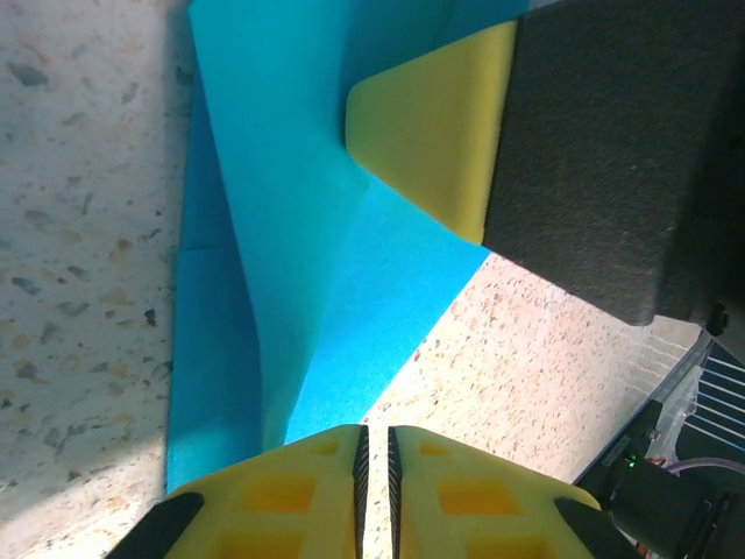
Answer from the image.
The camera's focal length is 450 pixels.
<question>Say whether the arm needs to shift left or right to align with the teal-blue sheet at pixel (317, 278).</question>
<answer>Left.</answer>
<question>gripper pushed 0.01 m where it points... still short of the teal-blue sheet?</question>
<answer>Yes.</answer>
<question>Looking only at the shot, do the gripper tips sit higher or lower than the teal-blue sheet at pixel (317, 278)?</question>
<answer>Lower.</answer>
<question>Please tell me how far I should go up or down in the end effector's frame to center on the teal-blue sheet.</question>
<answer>Up by 0.024 m.</answer>
